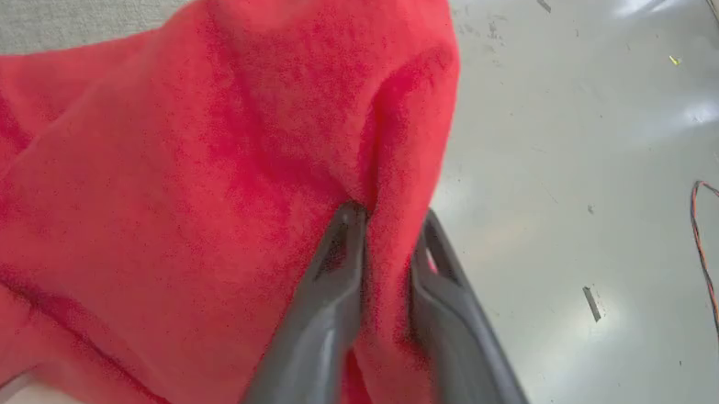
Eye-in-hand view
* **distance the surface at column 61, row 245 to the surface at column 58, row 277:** 0.010 m
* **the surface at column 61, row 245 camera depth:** 0.131 m
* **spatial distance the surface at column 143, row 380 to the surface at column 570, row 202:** 0.900 m
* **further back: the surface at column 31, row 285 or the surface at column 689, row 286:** The surface at column 689, row 286
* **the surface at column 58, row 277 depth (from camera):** 0.133 m
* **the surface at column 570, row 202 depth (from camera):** 0.895 m
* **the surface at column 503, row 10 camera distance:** 0.923 m
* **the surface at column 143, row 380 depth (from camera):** 0.141 m
